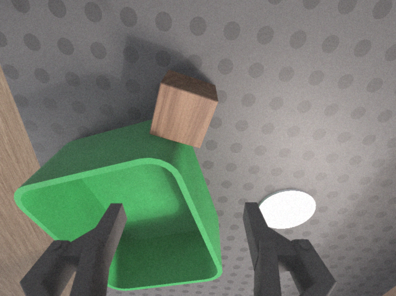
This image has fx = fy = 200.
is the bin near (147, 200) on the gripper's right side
no
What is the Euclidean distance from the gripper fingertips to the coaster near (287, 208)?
It's 10.9in.
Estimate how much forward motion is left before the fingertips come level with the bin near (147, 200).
6.0in or so.
